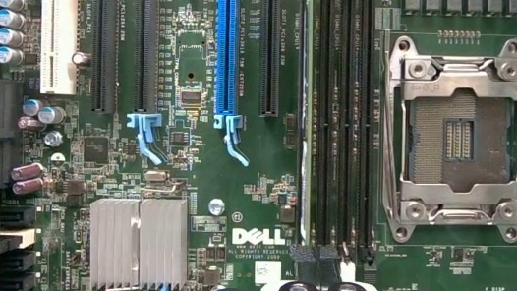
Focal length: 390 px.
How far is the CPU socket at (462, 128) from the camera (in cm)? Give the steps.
Real size ~ 8.4 cm
Endpoints: (462, 56), (462, 224)
Size in pixels = 224 - 56 = 168 px
Depth = focal length * real size / size in pixels = 390 * 8.4 / 168 = 19.5 cm
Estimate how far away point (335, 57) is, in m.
0.194
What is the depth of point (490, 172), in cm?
19.4
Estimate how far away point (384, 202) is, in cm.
19.3
